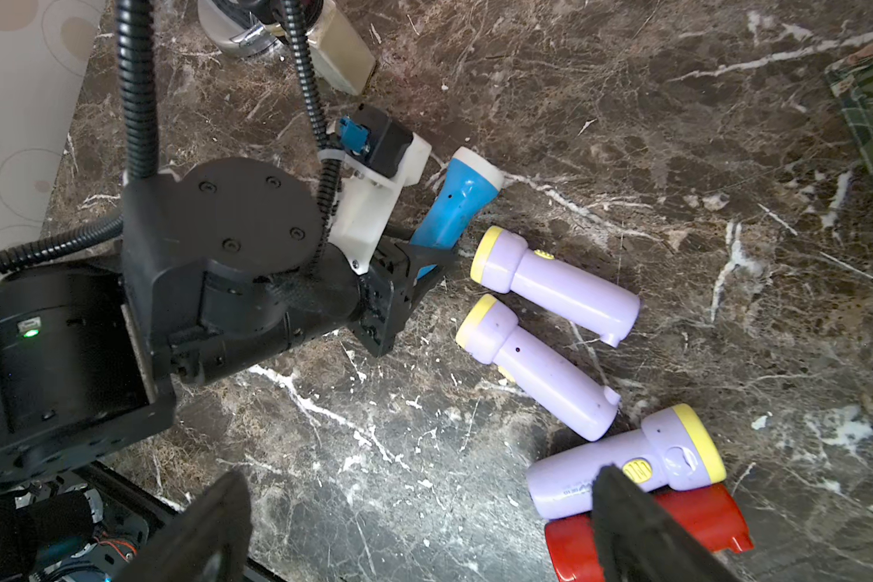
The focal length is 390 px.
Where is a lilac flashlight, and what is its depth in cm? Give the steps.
Location: (494, 339)
Opposite edges: (524, 389), (553, 350)
Apparent size = √((553 − 524)² + (389 − 350)²) = 49 px
Actual size ≈ 3.4 cm
Distance = focal length × actual size ÷ apparent size = 390 × 3.4 ÷ 49 = 27.1 cm
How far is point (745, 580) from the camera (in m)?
0.259
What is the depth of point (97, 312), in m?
0.179
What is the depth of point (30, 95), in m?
0.566
